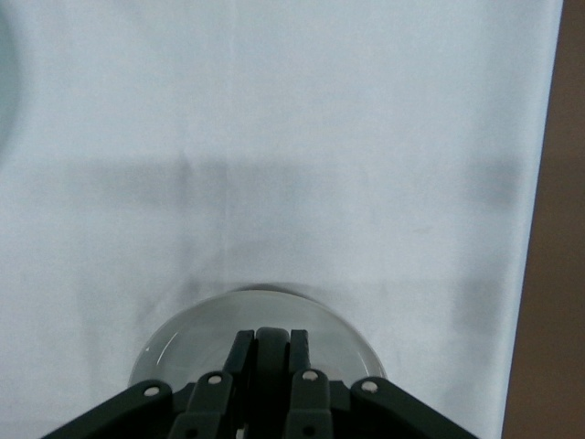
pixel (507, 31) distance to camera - 21.2 cm
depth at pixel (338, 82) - 22.0 cm
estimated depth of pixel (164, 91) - 22.4 cm
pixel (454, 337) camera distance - 24.9 cm
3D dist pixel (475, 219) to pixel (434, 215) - 2.8 cm
